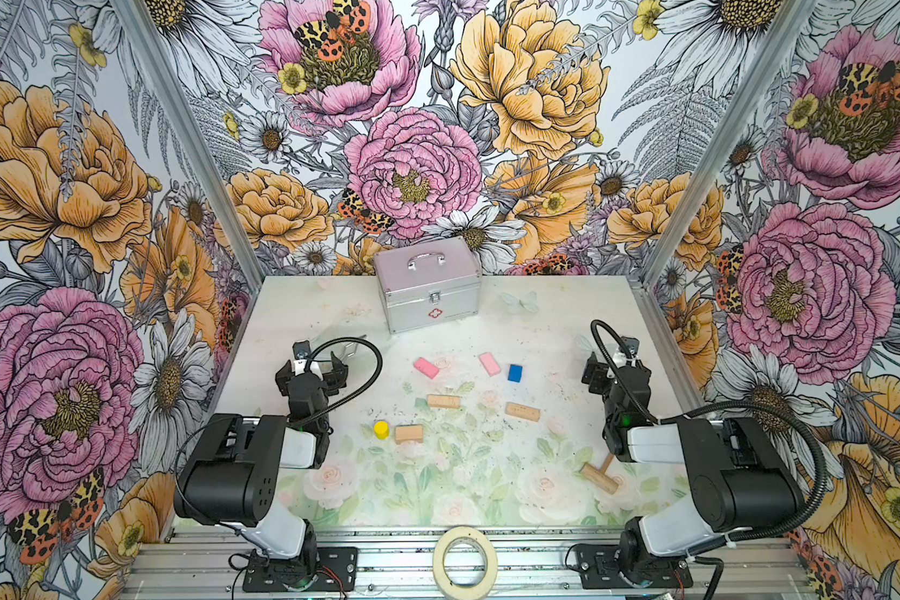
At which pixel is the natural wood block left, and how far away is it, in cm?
(434, 400), 96.7 cm
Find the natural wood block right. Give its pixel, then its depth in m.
(531, 413), 0.947 m
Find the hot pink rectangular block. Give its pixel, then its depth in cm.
(423, 366), 103.1 cm
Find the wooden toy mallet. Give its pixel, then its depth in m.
(597, 477), 0.843 m
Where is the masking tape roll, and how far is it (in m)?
(482, 586), 0.710 m
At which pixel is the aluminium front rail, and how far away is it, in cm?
(400, 577), 74.7 cm
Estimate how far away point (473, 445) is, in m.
0.910
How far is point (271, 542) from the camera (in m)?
0.566
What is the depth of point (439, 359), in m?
1.053
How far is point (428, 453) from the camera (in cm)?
89.3
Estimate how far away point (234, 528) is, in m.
0.500
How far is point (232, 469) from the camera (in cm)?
47.2
